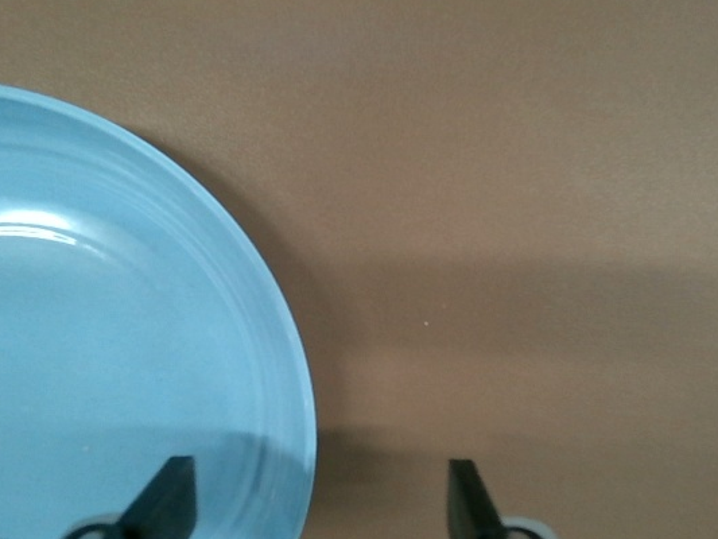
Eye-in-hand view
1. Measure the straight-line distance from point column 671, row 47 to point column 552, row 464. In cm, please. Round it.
About 14 cm.
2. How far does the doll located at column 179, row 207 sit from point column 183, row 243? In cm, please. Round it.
I don't see a doll.
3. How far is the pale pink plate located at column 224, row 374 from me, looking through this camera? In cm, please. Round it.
I can't find the pale pink plate in this picture.
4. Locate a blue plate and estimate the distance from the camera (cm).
column 74, row 355, 17 cm
